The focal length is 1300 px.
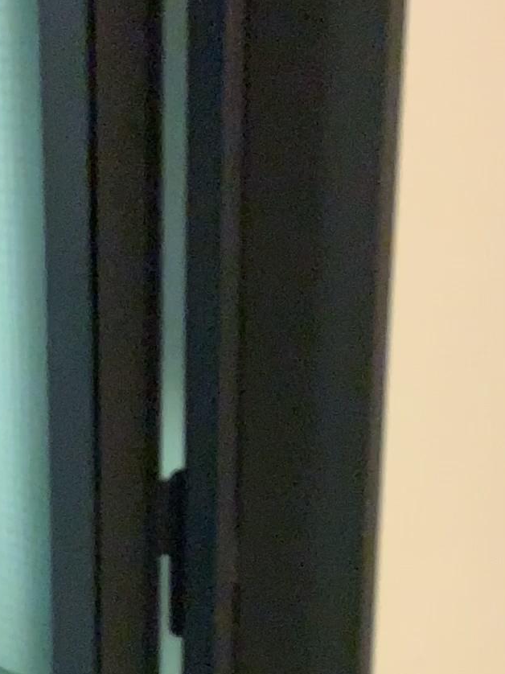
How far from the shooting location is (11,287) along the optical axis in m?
1.12

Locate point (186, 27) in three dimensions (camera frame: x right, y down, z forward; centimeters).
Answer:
(-5, -22, 97)

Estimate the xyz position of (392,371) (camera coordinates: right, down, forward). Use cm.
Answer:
(10, 3, 98)

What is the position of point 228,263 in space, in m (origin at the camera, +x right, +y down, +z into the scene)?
(-0.02, -0.05, 0.98)

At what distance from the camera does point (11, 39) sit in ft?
3.54

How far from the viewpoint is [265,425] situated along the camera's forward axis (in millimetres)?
979

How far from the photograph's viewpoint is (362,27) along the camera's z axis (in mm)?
911

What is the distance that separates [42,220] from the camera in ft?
3.49

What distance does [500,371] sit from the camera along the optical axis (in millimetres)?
1293

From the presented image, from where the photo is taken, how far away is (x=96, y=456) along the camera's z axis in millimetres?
1080

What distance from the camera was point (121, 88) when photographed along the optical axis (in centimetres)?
104

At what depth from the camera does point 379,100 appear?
0.91 m
